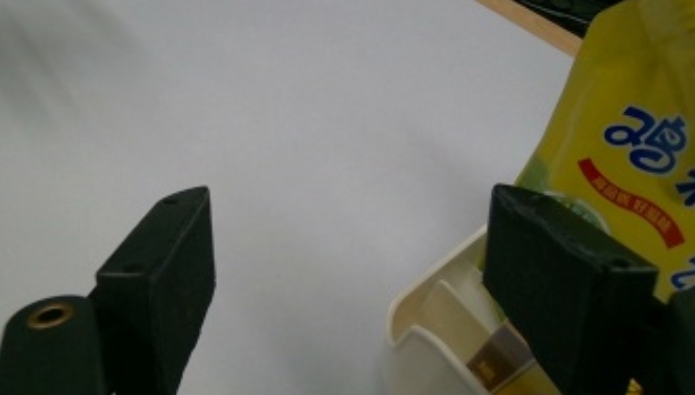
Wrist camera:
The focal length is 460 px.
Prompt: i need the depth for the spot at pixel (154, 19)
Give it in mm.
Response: 393 mm

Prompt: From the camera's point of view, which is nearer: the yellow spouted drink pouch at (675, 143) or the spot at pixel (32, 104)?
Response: the yellow spouted drink pouch at (675, 143)

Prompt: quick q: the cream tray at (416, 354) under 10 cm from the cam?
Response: no

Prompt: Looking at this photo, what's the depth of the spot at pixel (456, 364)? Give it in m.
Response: 0.150 m

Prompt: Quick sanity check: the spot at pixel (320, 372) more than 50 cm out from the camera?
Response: no

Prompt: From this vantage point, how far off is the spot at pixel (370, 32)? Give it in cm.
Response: 42.4 cm

